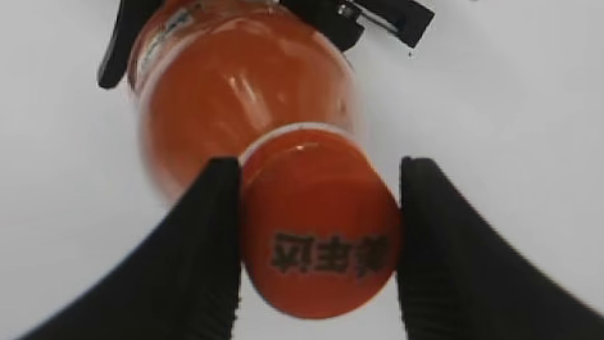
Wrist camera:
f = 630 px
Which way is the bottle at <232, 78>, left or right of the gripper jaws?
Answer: That's left.
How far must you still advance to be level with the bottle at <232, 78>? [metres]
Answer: Roughly 0.038m ahead of the tips.
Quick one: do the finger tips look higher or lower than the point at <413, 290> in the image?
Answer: The finger tips are higher in the image.
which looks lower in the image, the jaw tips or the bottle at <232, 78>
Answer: In the image, the jaw tips appear lower than the bottle at <232, 78>.
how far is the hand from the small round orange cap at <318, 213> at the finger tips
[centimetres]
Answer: Roughly 1.6cm.
